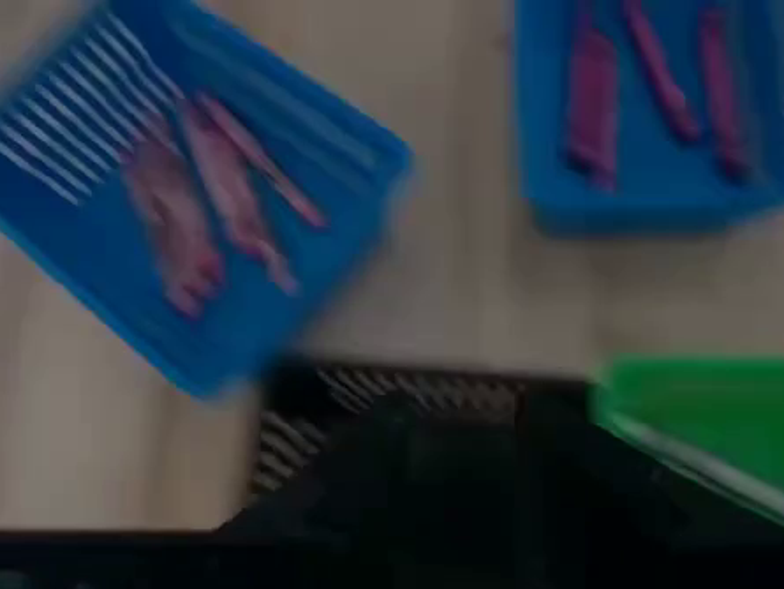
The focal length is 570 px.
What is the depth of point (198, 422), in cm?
24.0
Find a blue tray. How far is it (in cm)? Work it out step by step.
Location: (143, 44)
Edges: (48, 54), (327, 297)
Size in pixels = sqrt((327 - 48)^2 + (297 - 54)^2) = 370 px
Physical size ≈ 14.6 cm
Depth = focal length * physical size / size in pixels = 570 * 14.6 / 370 = 22.5 cm
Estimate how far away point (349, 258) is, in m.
0.250
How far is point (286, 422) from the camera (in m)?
0.199
